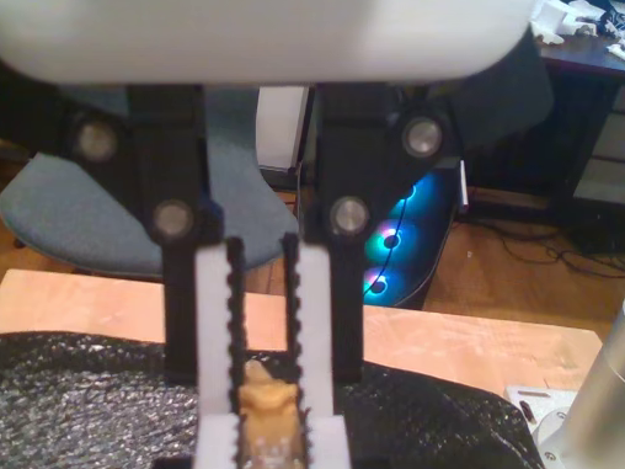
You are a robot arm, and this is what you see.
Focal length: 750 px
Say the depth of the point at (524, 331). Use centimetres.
79.3 centimetres
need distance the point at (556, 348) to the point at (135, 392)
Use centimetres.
46.2 centimetres
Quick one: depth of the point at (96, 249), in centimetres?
121.2 centimetres
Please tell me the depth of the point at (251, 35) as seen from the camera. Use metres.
0.102 metres
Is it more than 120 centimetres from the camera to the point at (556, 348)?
no
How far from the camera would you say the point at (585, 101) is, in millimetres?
2396 millimetres
